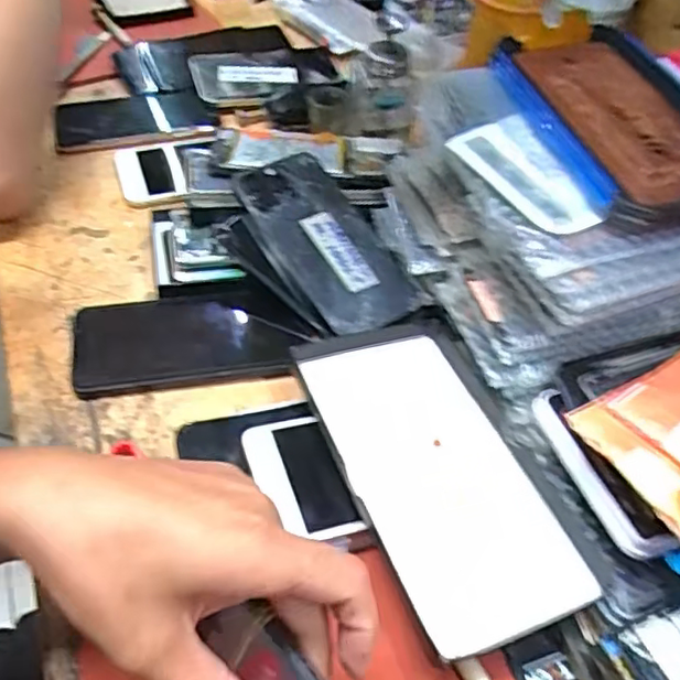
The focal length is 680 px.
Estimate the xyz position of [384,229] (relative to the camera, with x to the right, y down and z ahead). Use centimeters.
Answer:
(3.2, -8.4, 51.4)

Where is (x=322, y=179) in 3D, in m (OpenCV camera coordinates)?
(-0.015, -0.125, 0.522)

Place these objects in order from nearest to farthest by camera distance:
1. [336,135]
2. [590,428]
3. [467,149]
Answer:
[590,428] < [467,149] < [336,135]

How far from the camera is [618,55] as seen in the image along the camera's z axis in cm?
42.7

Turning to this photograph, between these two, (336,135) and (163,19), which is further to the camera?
(163,19)

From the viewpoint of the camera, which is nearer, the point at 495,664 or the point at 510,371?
the point at 495,664

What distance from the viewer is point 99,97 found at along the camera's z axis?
0.66 m

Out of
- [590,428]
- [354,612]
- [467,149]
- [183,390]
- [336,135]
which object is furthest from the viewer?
[336,135]

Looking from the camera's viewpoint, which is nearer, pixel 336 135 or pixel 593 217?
pixel 593 217

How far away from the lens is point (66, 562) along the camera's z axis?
0.24 metres

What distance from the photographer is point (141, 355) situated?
0.45 m

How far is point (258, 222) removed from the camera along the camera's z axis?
49.0cm

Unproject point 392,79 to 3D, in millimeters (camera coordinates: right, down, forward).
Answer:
(43, -218, 566)

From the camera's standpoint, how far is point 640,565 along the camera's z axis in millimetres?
376

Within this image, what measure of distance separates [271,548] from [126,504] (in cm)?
5.8

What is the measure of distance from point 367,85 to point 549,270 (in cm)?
30.0

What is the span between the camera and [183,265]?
1.632 ft

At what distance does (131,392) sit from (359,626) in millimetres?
234

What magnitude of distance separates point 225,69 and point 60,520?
535 mm

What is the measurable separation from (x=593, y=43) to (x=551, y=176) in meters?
0.12

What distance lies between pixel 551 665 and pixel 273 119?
1.627 ft

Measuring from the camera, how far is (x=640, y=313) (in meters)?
0.40

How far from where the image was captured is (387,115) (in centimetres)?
58.4
